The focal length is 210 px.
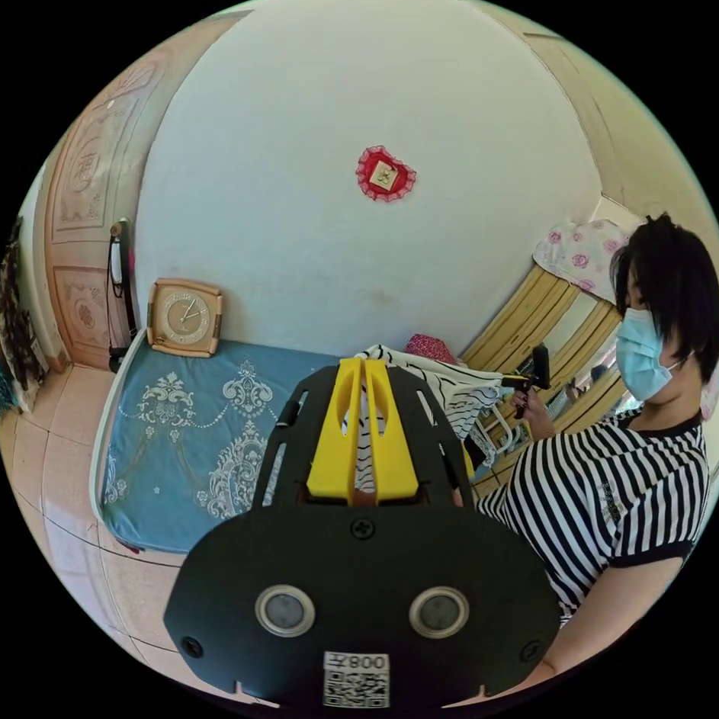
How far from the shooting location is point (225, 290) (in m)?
1.080

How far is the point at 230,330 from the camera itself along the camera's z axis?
128.0 centimetres

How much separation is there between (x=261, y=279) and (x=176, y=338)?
25.47 inches

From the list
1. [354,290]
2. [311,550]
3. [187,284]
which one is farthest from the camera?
[354,290]

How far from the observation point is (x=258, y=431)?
101.6cm

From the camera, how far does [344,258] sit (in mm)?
1205

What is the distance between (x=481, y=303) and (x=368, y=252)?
125.9 centimetres

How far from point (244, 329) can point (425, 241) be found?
52.34 inches

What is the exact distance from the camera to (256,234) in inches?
37.02

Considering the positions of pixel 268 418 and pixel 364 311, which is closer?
pixel 268 418

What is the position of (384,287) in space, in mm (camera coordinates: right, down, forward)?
(172, -496, 1431)

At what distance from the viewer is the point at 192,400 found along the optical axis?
0.932m

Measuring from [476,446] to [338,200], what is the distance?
2353 millimetres

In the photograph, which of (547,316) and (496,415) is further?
(496,415)

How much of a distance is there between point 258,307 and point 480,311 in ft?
6.397

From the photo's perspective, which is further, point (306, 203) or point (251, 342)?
point (251, 342)

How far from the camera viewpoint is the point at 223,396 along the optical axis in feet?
3.449

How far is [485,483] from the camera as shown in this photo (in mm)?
1915

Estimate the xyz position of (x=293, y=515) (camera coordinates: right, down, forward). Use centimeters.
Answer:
(-1.9, 4.3, 4.8)

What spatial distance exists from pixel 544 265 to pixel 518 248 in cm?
34.8

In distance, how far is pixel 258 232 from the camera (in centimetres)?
93.7

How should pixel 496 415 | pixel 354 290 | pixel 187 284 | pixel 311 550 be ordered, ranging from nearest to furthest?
pixel 311 550
pixel 187 284
pixel 354 290
pixel 496 415

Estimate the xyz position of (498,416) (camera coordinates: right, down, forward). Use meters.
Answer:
(1.387, 0.563, 1.822)
